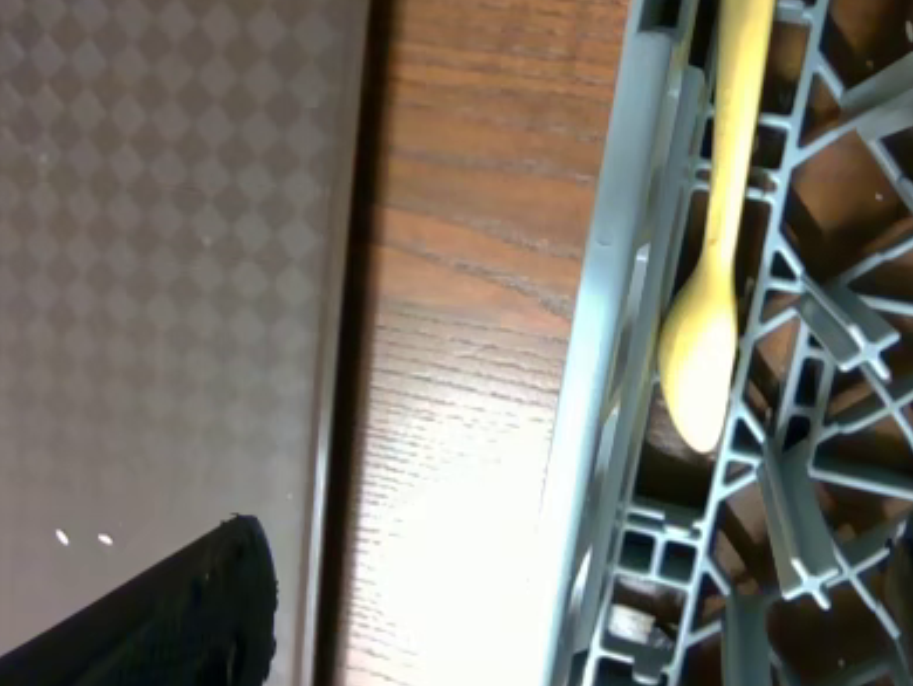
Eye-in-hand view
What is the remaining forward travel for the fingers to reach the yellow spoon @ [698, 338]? About 12.3 cm, forward only.
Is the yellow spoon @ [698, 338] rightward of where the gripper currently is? yep
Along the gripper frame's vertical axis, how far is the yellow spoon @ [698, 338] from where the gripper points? Move 3.0 cm down.
